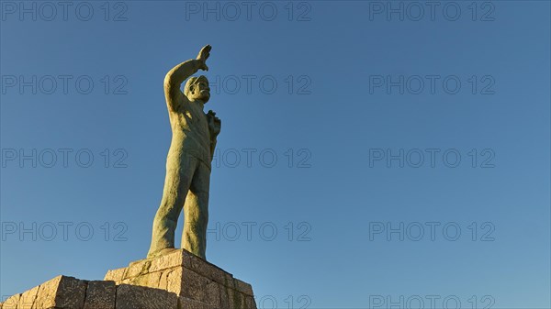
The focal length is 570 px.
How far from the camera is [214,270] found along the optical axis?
24.5 feet

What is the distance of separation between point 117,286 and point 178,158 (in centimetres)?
266

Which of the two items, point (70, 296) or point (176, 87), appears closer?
point (70, 296)

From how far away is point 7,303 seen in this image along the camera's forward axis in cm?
626

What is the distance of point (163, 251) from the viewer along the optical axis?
7.29m

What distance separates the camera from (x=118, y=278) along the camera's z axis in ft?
24.3

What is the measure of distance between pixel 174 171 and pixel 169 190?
11.7 inches

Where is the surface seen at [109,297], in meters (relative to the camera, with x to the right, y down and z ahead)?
(-1.69, 1.46, 5.76)

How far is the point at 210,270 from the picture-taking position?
7.39 metres

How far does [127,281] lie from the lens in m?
7.24

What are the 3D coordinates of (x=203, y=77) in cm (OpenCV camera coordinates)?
(-120, -128, 941)

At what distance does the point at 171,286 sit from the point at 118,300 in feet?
3.27

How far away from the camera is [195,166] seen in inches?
327

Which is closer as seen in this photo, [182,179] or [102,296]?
[102,296]

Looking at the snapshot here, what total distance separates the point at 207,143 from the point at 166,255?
2.31 metres

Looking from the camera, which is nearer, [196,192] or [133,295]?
[133,295]

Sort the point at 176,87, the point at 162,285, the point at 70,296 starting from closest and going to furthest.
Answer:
the point at 70,296 < the point at 162,285 < the point at 176,87

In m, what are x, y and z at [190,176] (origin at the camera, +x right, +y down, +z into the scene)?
(-1.22, 0.32, 8.15)

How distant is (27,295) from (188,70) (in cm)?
389

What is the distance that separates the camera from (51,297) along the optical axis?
18.0 ft

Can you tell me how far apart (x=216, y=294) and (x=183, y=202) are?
1.43 metres

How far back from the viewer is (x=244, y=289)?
798 cm

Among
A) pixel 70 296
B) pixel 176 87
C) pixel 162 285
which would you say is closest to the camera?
pixel 70 296
